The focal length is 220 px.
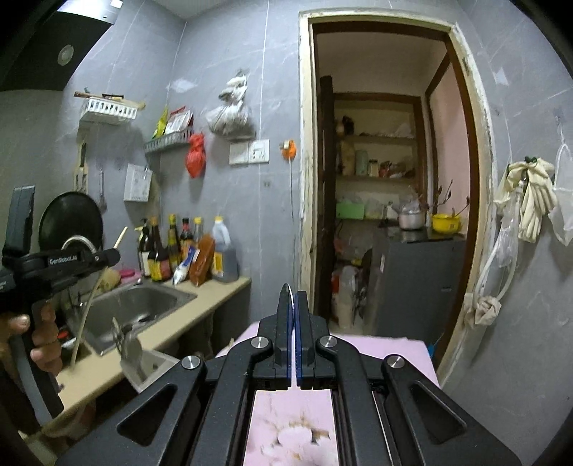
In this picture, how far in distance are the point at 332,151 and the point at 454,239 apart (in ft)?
3.502

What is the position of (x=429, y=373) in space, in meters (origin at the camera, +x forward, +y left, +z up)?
(0.336, -0.304, -0.282)

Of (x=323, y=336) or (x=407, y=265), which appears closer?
(x=323, y=336)

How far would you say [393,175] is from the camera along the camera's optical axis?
177.8 cm

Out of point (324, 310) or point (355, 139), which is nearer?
point (324, 310)

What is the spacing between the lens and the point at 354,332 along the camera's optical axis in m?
1.657

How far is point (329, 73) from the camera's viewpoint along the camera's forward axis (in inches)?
64.99

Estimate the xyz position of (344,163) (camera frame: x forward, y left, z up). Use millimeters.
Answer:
(1872, -516, 713)

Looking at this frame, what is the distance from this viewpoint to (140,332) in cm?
45.5

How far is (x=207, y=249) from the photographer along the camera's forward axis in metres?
0.797

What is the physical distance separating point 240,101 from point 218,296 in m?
0.720

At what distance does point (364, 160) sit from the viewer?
72.31 inches

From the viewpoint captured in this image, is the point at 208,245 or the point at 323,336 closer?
the point at 323,336

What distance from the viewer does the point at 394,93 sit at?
151.7 centimetres

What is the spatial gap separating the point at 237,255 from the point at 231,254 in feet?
0.213

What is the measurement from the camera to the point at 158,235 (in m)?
0.782

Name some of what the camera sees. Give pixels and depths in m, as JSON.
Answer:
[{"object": "pink desk", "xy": [386, 349], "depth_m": 0.437}]

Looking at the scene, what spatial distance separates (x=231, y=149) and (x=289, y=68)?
417 millimetres
